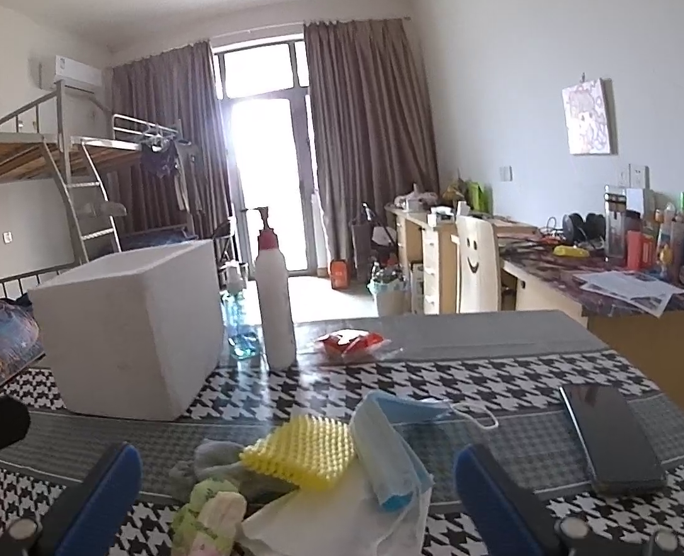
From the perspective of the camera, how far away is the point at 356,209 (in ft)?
11.753

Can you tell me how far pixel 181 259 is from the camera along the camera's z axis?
0.367 m

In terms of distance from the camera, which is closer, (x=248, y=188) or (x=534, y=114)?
(x=534, y=114)

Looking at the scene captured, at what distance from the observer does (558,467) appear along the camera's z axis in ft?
0.787

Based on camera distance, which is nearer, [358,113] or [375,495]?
[375,495]

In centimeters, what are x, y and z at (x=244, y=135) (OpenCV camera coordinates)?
(-92.1, -144.4, 358.9)

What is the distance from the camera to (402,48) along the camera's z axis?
10.721 feet

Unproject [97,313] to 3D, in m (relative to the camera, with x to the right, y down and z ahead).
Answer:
(-0.224, 0.027, 0.304)

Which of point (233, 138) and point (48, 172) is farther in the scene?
point (233, 138)

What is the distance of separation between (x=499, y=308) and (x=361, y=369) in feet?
2.444

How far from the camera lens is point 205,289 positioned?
0.415m

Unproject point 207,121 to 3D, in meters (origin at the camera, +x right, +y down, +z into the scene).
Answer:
(-1.233, -1.554, 3.355)

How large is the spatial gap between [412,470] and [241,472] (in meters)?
0.114

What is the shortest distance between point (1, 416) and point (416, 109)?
12.455 feet

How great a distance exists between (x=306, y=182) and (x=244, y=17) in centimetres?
188.3

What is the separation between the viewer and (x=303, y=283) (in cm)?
360.7

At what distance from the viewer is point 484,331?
1.687 ft

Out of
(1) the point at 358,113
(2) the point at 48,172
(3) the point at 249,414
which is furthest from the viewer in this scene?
(1) the point at 358,113

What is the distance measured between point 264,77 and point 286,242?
1.747m

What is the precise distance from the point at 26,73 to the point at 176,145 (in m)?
1.540

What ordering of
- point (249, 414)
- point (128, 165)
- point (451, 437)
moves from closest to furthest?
point (451, 437) < point (249, 414) < point (128, 165)

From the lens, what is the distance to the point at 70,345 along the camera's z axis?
0.316 m

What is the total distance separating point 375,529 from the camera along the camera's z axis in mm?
196
